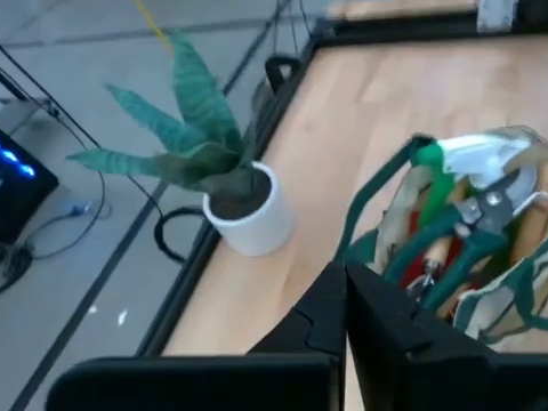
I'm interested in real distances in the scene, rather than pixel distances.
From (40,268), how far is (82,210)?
36.2cm

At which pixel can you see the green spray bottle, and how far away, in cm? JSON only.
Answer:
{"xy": [457, 154], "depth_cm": 25.6}

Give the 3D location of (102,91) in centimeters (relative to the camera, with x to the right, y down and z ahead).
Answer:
(-130.5, -86.8, 294.1)

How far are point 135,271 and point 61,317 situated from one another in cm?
37.8

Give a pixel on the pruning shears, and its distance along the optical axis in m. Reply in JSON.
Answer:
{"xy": [488, 203], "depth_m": 0.262}

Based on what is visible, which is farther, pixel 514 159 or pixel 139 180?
pixel 139 180

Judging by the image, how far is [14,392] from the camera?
5.155 feet

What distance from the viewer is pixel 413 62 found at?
1.918ft

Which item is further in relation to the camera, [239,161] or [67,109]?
[67,109]

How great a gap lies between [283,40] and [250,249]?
8.021 ft

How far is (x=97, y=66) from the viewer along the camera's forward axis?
3253 mm

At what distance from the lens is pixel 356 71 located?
2.030 ft

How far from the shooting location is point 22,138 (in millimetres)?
2888

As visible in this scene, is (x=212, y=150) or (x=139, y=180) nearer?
(x=212, y=150)

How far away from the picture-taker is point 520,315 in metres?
0.236

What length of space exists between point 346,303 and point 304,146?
485mm

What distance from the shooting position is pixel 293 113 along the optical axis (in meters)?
0.605

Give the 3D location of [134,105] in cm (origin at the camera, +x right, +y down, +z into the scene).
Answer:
(-12.1, -8.7, 33.3)

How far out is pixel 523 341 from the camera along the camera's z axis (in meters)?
0.307
